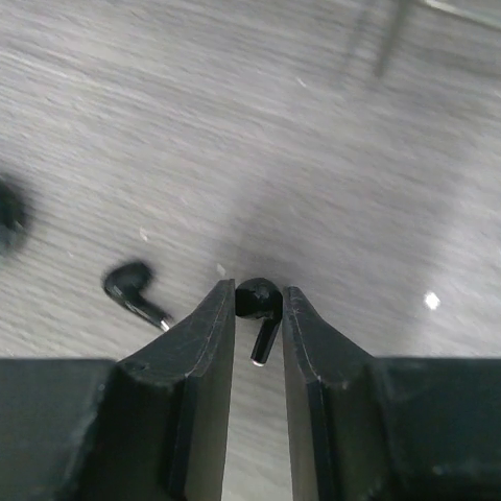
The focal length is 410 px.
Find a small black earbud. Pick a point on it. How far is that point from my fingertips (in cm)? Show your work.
Where the fingertips would meet: at (258, 299), depth ≈ 14.9 cm
Small black earbud: at (258, 294), depth ≈ 14.7 cm
Ahead = object depth - fingertip depth = 14.7 - 14.9 = -0.2 cm
Right of the fingertips ≈ 0.0 cm
Down from the fingertips ≈ -0.2 cm
Total distance = sqrt(ahead^2 + right^2 + down^2) = sqrt((-0.2)^2 + 0.0^2 + (-0.2)^2) = 0.3 cm
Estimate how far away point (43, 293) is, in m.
0.167
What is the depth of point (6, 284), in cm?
16.8
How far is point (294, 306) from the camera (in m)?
0.120
